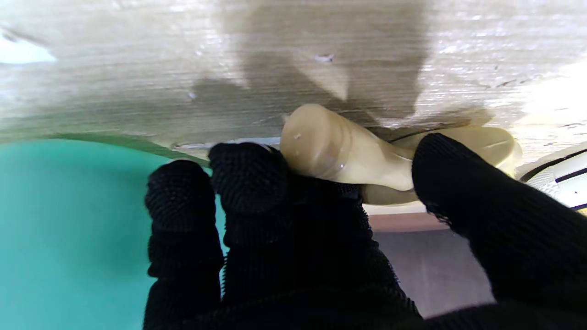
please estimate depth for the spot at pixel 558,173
roughly 6.7 inches
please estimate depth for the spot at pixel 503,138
roughly 3.5 inches
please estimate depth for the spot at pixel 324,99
roughly 3.4 inches
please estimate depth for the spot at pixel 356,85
roughly 3.1 inches
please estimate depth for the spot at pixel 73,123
roughly 3.6 inches
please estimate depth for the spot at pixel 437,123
roughly 4.2 inches
